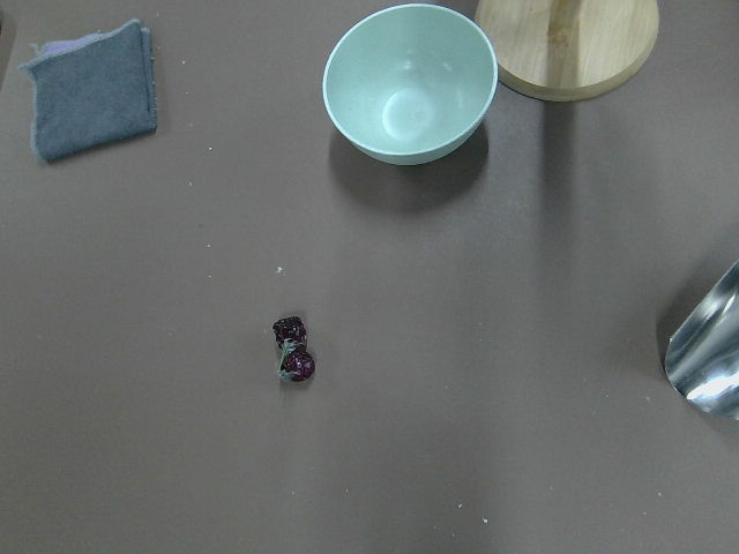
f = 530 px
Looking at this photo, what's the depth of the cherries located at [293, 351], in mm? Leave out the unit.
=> 408
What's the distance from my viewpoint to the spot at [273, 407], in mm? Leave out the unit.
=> 417
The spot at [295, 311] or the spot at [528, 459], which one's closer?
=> spot at [528, 459]
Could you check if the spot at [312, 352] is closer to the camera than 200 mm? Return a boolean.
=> false
